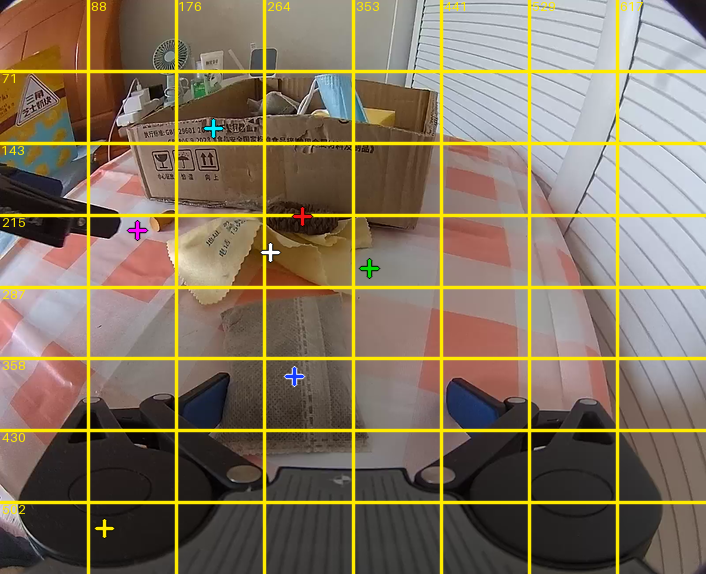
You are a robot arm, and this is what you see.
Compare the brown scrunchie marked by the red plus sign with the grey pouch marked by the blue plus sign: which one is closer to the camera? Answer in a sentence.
The grey pouch is closer to the camera.
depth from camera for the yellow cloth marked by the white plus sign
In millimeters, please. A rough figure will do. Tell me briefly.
About 199 millimeters.
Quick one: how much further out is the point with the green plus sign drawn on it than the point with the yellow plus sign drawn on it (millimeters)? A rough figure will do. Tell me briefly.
179 millimeters more distance.
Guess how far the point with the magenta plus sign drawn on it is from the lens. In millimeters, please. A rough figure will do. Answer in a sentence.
Its depth is about 235 millimeters.
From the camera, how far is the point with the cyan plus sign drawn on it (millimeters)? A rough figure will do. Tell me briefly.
Close to 201 millimeters.
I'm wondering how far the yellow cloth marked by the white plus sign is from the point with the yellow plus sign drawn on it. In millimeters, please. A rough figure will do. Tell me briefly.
Around 179 millimeters.
